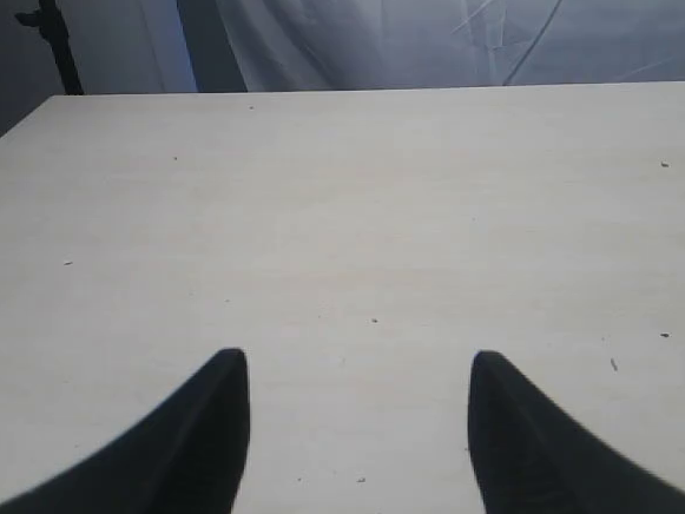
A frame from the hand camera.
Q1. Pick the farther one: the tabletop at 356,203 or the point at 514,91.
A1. The point at 514,91

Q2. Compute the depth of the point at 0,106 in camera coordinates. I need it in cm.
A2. Approximately 108.6cm

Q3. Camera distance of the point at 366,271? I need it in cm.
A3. Approximately 39.9cm

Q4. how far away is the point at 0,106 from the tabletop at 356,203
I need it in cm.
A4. Approximately 92.4cm

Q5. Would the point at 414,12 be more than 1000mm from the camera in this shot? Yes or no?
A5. No

